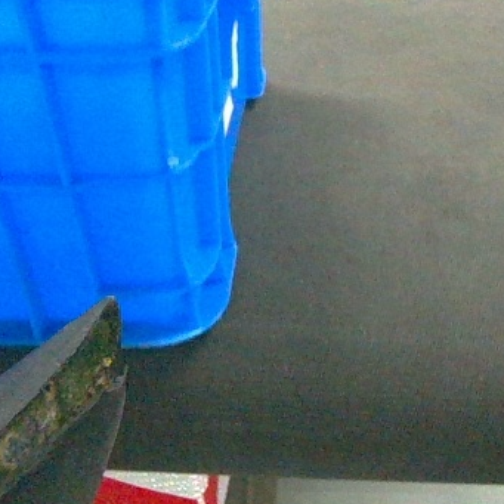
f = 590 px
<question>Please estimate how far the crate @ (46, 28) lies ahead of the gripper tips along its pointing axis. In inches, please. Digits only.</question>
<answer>4.0</answer>
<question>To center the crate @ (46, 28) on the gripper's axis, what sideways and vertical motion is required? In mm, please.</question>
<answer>93 left, then 20 up</answer>
